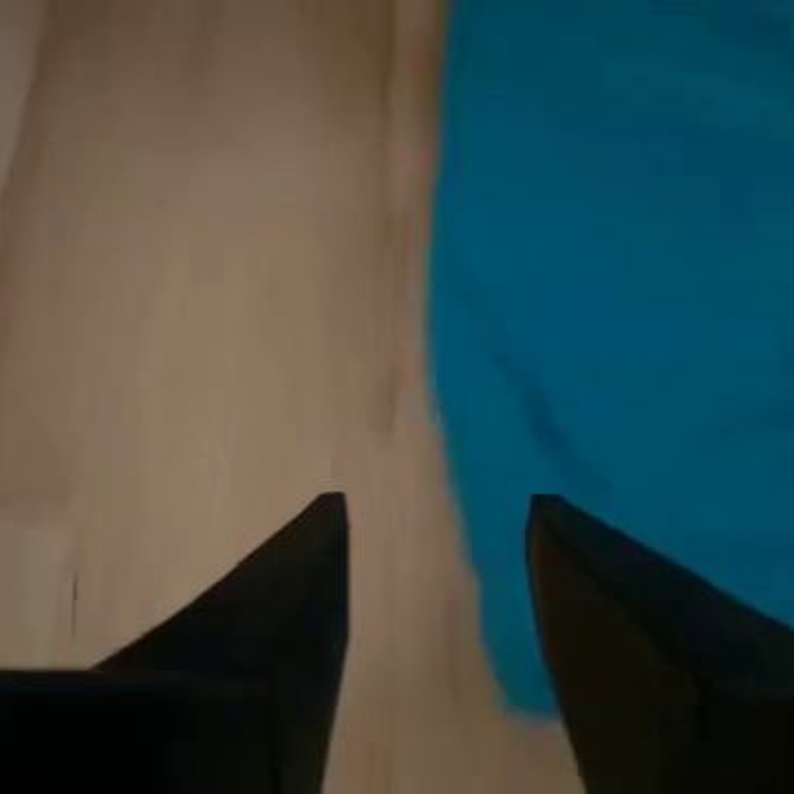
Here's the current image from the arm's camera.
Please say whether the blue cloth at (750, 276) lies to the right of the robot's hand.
yes
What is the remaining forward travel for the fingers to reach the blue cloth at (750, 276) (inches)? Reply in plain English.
It's 4.0 inches.
